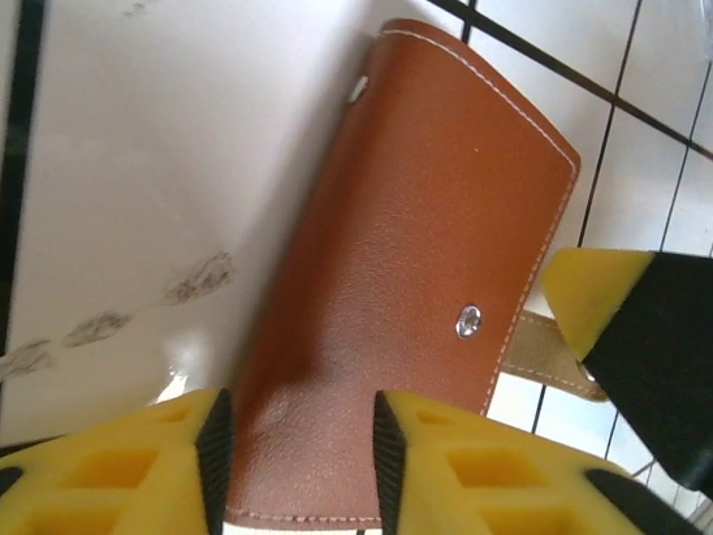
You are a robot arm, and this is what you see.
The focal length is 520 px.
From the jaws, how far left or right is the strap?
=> 7.1 cm right
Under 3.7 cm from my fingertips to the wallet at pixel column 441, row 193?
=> nope
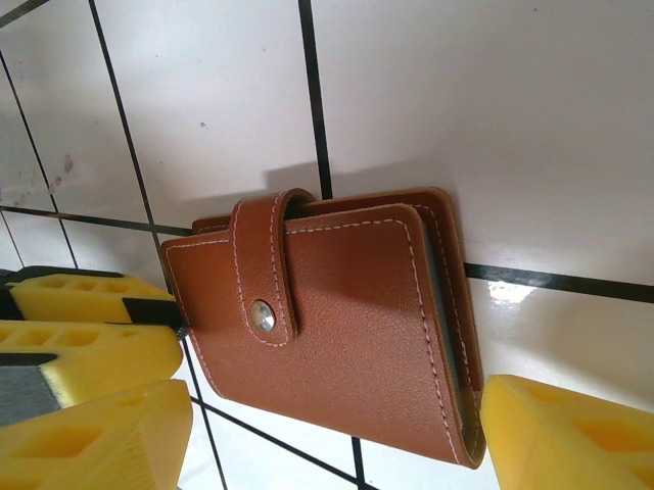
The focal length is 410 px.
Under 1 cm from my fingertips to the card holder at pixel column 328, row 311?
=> nope
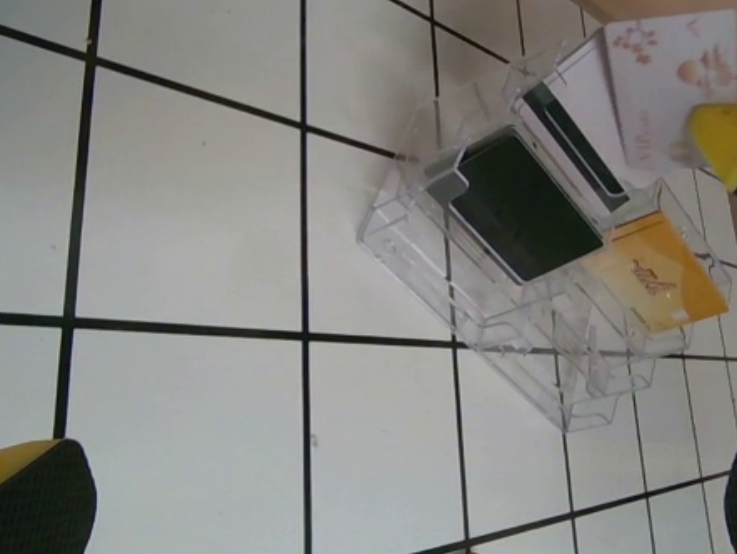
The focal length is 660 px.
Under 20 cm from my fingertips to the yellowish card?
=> nope
